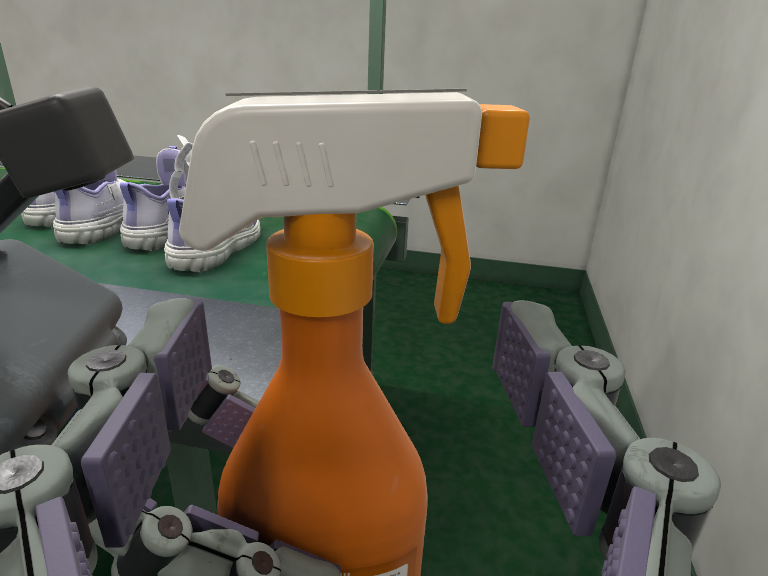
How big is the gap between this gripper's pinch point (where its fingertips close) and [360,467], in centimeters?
5.9

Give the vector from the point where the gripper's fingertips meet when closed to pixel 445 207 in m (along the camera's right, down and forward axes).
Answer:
(0.026, -0.041, 0.011)

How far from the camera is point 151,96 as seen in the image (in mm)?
2649

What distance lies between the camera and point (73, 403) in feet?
0.56

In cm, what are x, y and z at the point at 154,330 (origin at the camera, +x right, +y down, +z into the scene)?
(-5.5, 1.0, 12.3)

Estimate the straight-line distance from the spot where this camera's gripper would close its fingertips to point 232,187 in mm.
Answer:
56

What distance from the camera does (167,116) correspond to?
2.68 meters

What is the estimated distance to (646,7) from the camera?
2.05 m

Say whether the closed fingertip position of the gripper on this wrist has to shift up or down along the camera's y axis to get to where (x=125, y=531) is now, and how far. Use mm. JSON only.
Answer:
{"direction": "down", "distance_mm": 28}

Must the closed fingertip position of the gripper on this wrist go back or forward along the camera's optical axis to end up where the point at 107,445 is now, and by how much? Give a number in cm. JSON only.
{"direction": "back", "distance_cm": 4.9}

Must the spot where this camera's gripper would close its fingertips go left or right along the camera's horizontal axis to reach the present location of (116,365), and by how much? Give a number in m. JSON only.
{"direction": "left", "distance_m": 0.049}

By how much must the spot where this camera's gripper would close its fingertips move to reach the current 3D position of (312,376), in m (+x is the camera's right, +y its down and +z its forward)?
(-0.015, 0.011, 0.027)

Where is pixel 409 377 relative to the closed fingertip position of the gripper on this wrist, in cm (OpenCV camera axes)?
(10.0, 30.7, 173.6)

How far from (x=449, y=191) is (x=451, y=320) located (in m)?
0.04

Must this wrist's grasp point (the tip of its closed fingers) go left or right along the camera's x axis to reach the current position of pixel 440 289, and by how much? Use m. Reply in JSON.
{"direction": "right", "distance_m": 0.026}

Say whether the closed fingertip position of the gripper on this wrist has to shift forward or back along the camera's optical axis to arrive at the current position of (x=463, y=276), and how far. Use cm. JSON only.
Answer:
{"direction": "forward", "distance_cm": 2.1}

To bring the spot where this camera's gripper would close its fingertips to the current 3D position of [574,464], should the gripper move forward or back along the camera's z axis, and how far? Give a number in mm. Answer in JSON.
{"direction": "back", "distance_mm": 38}

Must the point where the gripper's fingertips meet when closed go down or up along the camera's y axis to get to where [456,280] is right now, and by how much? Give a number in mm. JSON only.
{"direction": "up", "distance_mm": 20}
